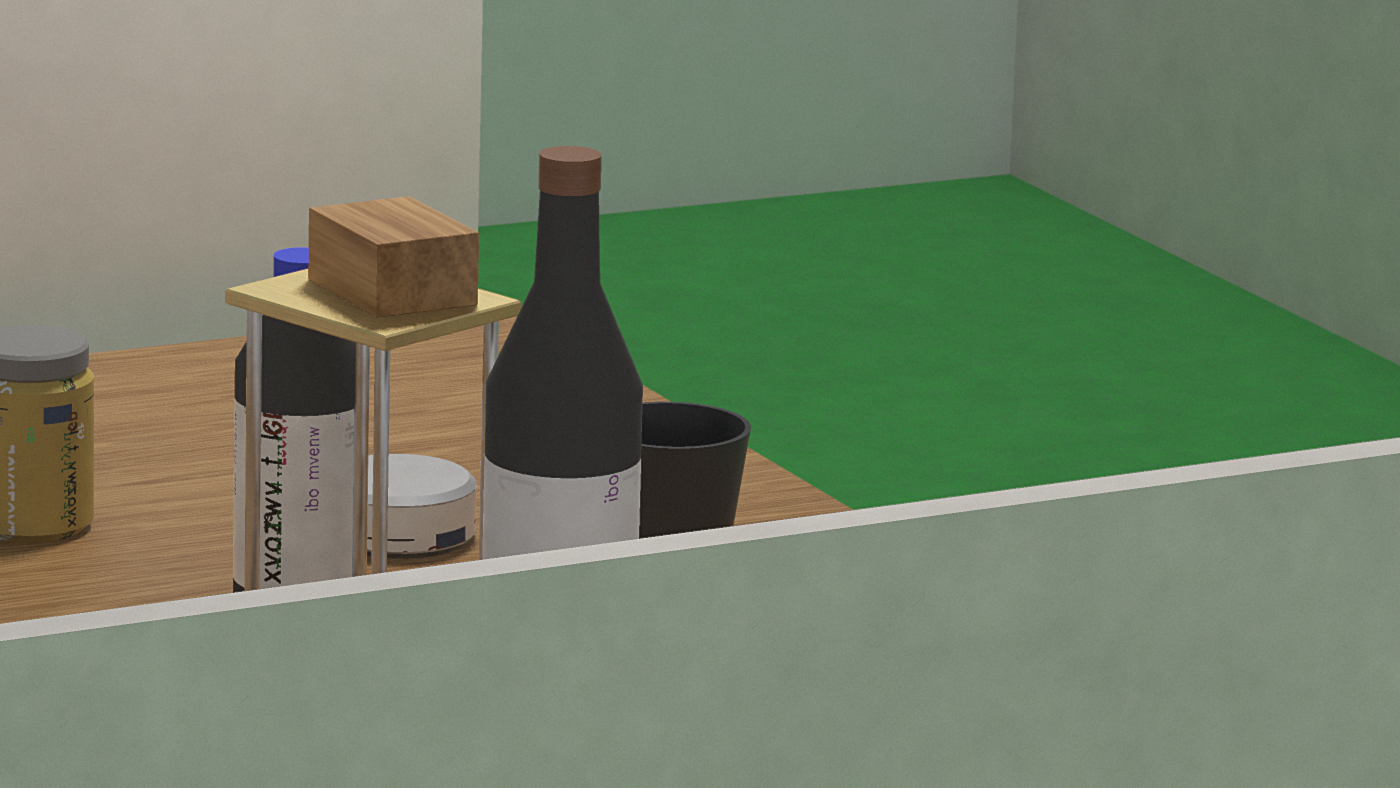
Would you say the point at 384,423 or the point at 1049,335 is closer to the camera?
the point at 384,423

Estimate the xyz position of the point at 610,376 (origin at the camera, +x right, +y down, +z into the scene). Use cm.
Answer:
(-4.3, -0.8, 281.8)

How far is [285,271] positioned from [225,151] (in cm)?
59.2

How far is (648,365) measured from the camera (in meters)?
6.59

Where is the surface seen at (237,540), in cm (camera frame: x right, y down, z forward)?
(-24.2, 7.7, 306.7)

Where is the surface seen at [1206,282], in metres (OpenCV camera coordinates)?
(0.604, -0.133, 6.997)

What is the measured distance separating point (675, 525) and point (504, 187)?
407.9 centimetres

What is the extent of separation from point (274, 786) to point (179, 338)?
1.18 meters

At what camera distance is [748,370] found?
658.6cm

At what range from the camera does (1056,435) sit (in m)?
6.38

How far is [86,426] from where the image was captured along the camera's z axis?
3170mm

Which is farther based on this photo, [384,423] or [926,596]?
[384,423]

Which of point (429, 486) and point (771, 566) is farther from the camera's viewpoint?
point (429, 486)

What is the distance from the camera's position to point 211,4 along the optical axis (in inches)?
140.77

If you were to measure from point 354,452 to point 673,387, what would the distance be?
348.7cm

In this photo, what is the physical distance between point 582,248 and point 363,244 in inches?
5.85

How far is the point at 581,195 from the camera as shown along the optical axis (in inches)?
110.33

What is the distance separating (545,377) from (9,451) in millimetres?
455

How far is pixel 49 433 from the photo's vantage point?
315.2 cm

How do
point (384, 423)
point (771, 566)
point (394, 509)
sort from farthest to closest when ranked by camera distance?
point (394, 509) > point (384, 423) > point (771, 566)

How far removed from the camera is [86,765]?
7.956ft

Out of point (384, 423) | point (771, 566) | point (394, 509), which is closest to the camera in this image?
point (771, 566)

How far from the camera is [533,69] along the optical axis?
7114 millimetres
